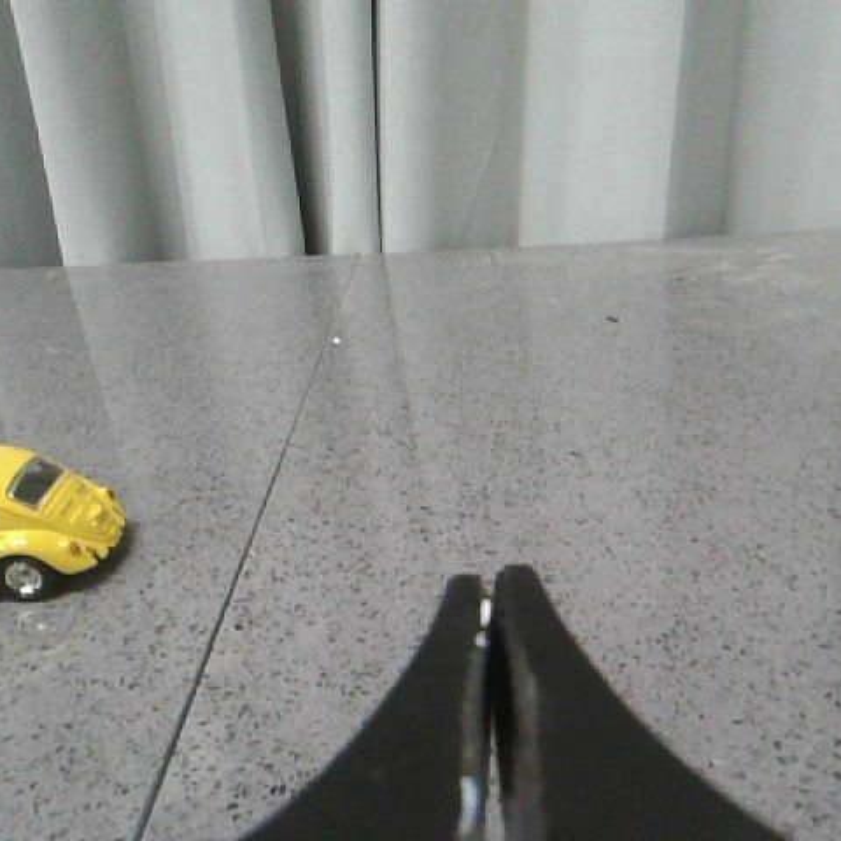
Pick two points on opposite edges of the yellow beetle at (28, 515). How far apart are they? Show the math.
Physical span ~ 4.9 cm
Endpoints: (28, 451), (28, 600)
Span in the image = 600 - 451 = 149 px
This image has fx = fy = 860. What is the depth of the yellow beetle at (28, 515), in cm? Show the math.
Distance = focal length * physical span / span in the image = 860 * 4.9 / 149 = 28.3 cm
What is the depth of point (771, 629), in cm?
25.1
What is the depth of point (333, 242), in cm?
68.1
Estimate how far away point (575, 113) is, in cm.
66.7
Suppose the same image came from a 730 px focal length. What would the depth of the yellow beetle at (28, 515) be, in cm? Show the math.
Distance = focal length * physical span / span in the image = 730 * 4.9 / 149 = 24.0 cm
